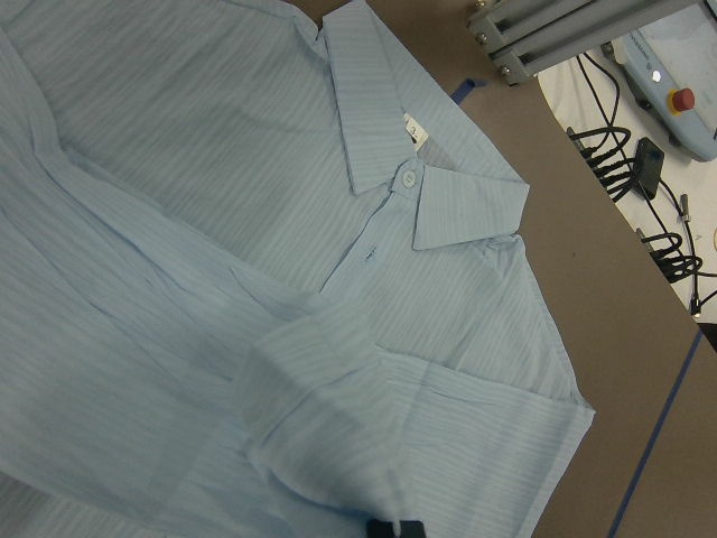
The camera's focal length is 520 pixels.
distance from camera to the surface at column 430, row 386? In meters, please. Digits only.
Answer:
0.390
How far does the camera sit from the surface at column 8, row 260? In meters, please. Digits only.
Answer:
0.256
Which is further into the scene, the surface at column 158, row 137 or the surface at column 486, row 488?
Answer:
surface at column 486, row 488
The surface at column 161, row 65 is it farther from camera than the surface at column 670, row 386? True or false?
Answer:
False.
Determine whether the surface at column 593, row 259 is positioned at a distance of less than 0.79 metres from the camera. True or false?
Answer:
True.
